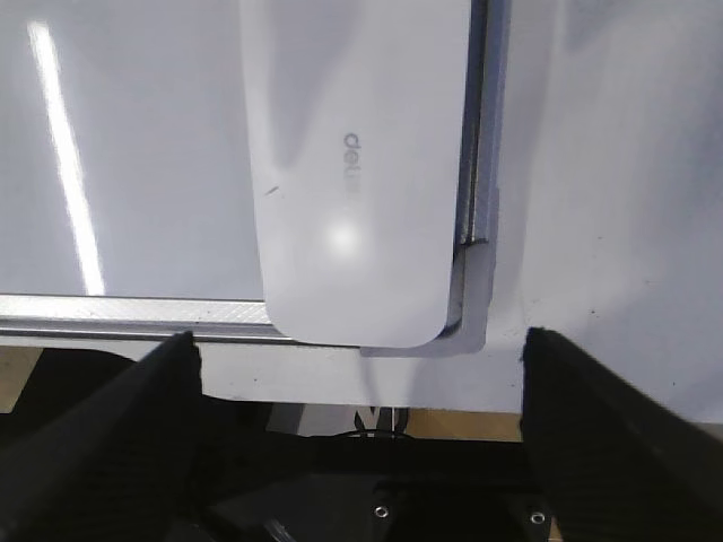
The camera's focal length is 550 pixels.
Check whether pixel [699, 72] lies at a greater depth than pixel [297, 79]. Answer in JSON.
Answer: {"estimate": true}
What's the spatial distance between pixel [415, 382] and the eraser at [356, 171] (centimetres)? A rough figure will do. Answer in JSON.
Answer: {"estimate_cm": 11}
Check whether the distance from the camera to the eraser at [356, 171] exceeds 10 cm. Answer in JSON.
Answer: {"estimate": true}
